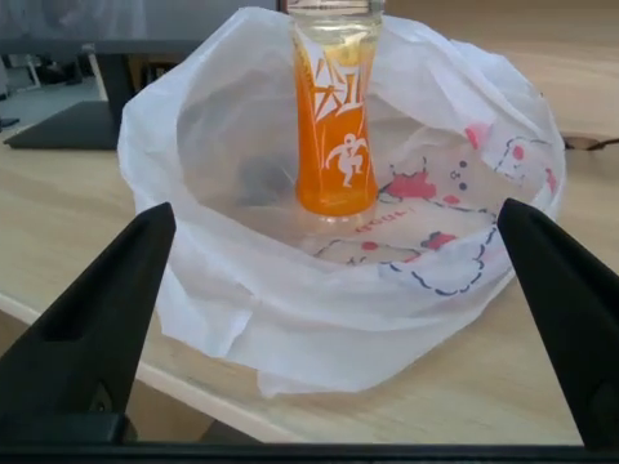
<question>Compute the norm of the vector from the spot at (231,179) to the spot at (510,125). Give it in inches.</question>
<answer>9.5 in</answer>
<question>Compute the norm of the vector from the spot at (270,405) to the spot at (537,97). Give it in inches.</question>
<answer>12.3 in</answer>
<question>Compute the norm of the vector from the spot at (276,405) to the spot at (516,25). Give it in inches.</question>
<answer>20.1 in</answer>
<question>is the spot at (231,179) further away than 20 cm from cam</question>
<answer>Yes</answer>
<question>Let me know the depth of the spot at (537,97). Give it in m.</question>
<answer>0.341 m</answer>
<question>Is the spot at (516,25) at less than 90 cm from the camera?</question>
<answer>Yes</answer>
